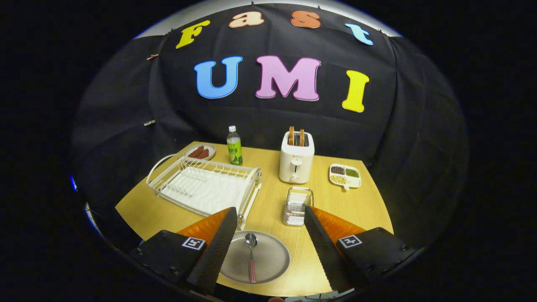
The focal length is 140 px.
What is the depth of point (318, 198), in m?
0.443
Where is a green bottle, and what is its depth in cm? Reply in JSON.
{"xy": [234, 147], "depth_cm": 55.5}
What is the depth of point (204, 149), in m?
0.727
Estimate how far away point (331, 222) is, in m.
0.102
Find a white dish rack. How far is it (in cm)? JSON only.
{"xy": [205, 184], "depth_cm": 49.5}
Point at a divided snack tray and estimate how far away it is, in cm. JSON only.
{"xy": [345, 175], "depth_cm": 53.2}
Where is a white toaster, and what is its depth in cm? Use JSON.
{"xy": [296, 158], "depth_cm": 45.9}
